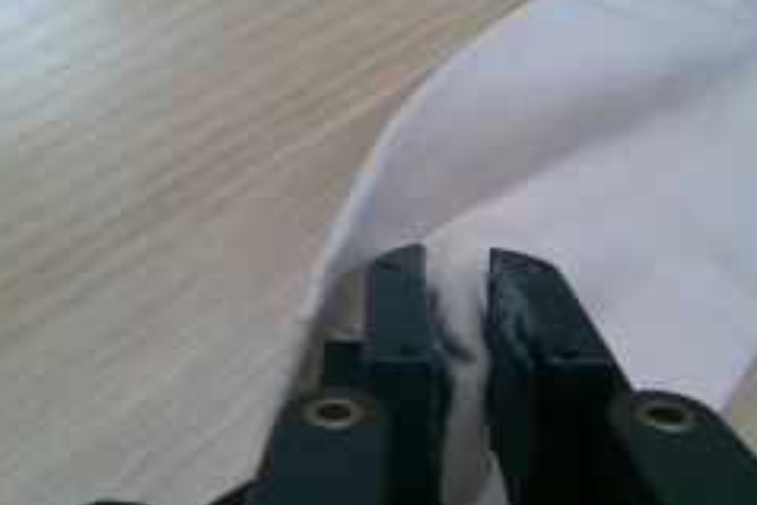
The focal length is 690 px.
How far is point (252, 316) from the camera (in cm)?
11.3
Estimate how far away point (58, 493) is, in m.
0.096
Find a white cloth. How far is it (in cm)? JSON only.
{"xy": [666, 131], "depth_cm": 13.0}
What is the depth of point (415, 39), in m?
0.150
